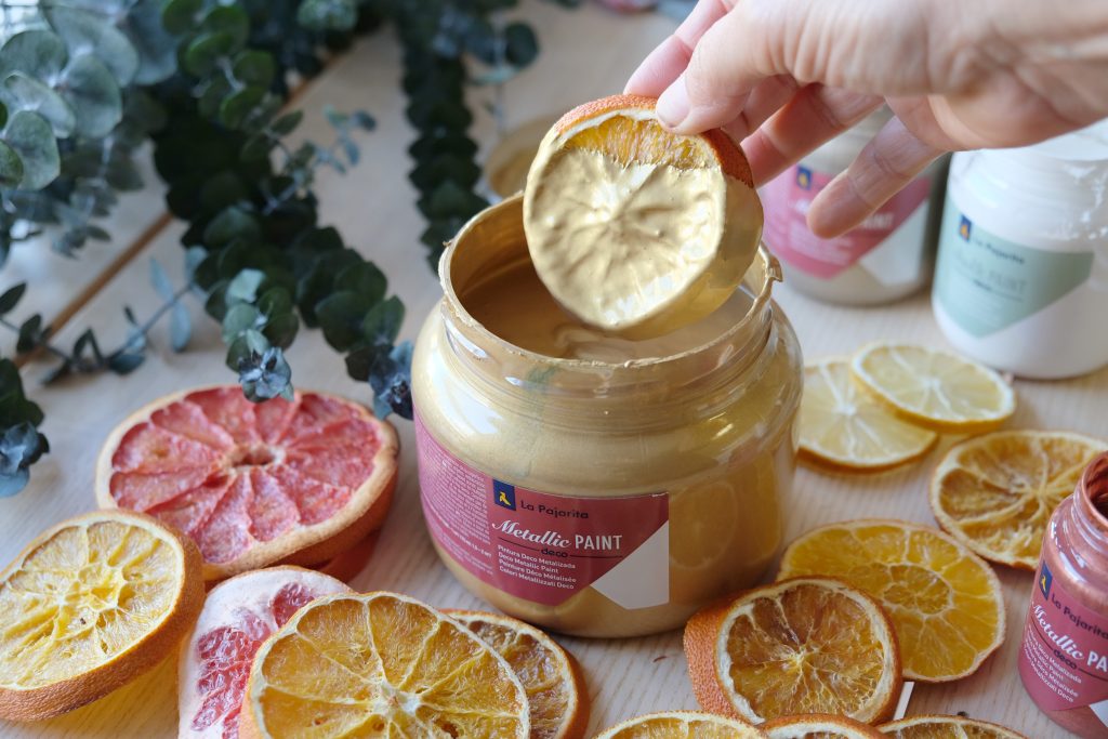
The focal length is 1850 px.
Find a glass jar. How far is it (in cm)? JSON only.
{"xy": [598, 449], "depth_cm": 45.8}
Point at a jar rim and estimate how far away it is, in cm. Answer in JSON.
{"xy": [459, 313], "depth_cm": 46.0}
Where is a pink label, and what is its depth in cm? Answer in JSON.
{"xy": [544, 535], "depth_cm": 47.0}
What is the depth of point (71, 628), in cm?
47.6
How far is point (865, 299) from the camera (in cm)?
60.6
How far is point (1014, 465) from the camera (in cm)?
53.7
